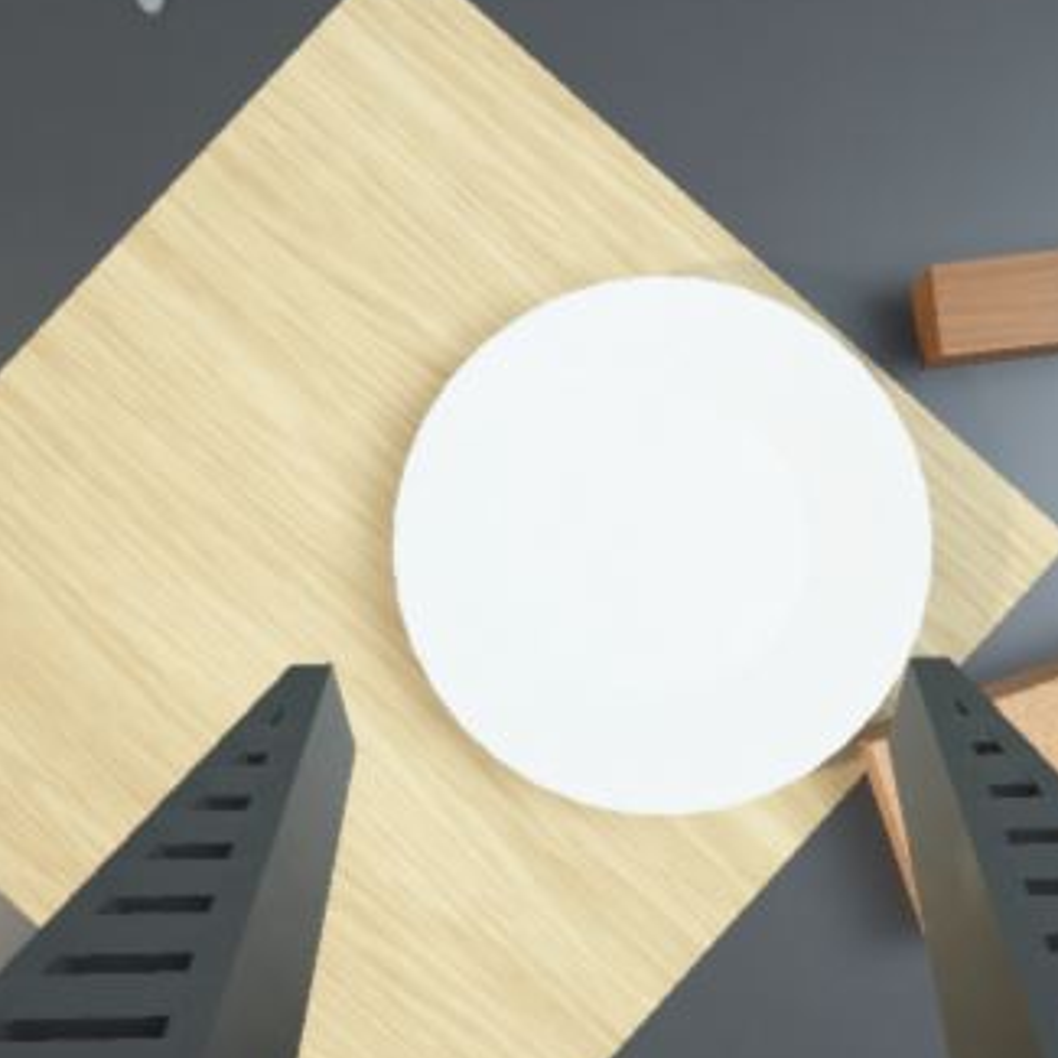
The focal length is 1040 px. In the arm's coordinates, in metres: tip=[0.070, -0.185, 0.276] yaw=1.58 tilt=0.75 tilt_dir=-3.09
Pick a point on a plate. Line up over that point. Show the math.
Plate: at (662, 545)
Going straight down, the gripper lands at: (651, 602)
Gap right in the picture: about 0.004 m
Gap up in the picture: about 0.019 m
Picture right, in the arm's axes = (cos(yaw), sin(yaw)) = (cos(1.58), sin(1.58)) = (-0.009, 1.000)
Picture up, in the arm's axes = (-sin(yaw), cos(yaw)) = (-1.000, -0.009)
Move = gap right * picture right + gap up * picture up = 0.004 * (-0.009, 1.000) + 0.019 * (-1.000, -0.009) = (-0.019, 0.004) m
New position = tip + move = (0.070, -0.185) + (-0.019, 0.004) = (0.051, -0.181) m
Length of the move = sqrt((-0.019)^2 + 0.004^2) = 0.019 m
Lined up to begin with (within 0.02 m)? 0.019 < 0.02, so yes
